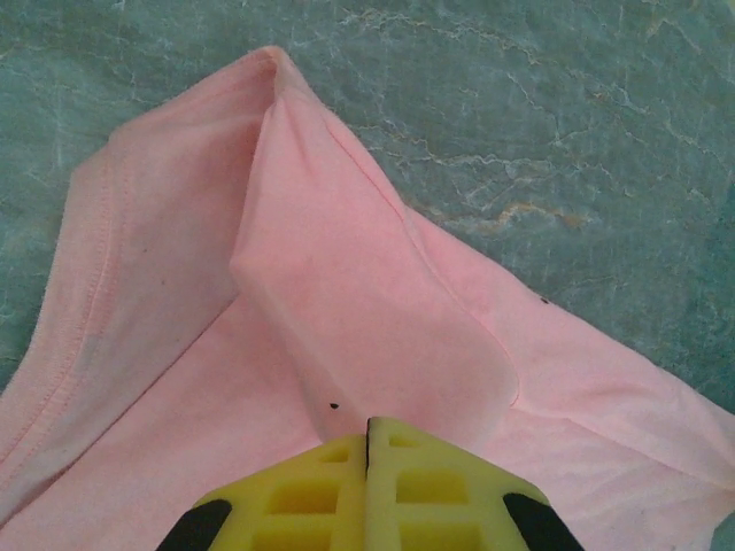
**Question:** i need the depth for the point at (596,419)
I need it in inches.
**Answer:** about 12.2 inches

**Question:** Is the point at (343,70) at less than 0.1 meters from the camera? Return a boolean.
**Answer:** false

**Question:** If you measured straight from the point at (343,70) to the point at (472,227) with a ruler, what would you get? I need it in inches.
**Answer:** about 4.5 inches

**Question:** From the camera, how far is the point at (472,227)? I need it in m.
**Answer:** about 0.266 meters

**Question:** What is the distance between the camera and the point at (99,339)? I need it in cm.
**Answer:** about 17.3 centimeters

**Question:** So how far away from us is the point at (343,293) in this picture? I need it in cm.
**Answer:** about 19.6 centimeters

